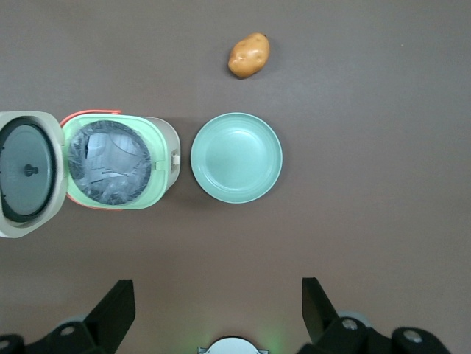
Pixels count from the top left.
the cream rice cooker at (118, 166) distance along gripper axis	31.1cm
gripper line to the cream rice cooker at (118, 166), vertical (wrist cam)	3.2cm up
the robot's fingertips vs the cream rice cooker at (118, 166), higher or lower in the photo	lower
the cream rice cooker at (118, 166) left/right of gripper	left
